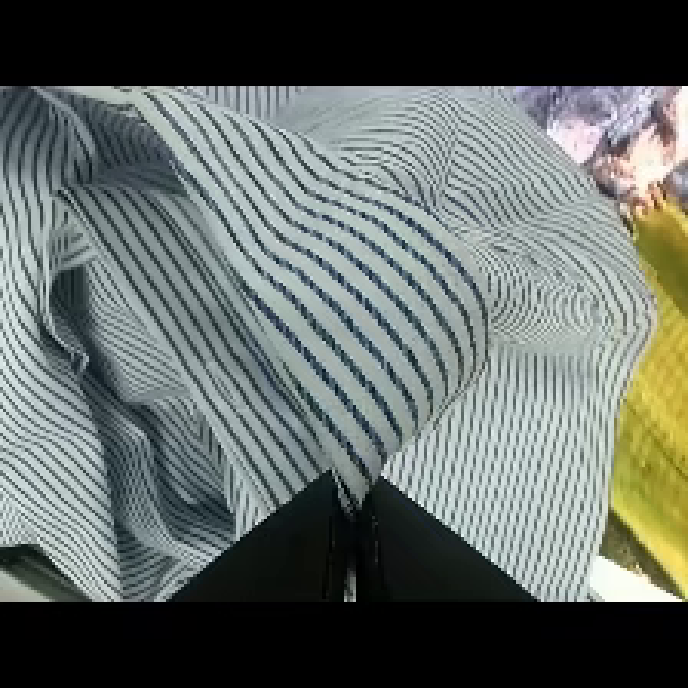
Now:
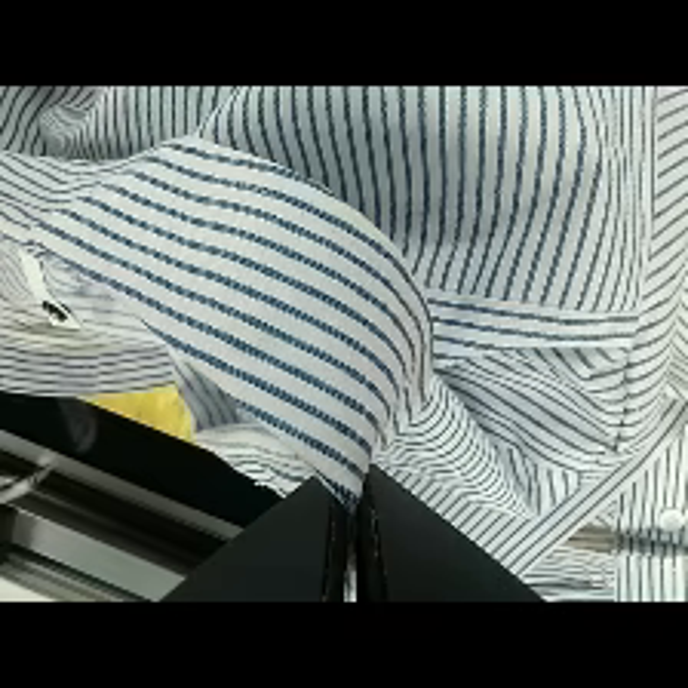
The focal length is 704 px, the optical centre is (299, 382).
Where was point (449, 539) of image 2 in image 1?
on the gripper
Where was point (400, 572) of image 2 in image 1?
on the gripper
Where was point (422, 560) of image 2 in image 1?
on the gripper
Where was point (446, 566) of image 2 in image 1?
on the gripper
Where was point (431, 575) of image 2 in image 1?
on the gripper
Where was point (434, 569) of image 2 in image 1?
on the gripper
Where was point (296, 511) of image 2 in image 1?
on the gripper
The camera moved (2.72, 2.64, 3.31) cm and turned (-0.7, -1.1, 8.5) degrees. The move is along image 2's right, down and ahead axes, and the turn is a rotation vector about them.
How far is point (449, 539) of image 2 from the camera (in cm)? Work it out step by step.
In image 1: it moves with the camera, so can't triangulate
Estimated depth ≈ 12.2 cm
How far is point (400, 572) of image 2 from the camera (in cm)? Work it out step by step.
In image 1: it moves with the camera, so can't triangulate
Estimated depth ≈ 11.8 cm
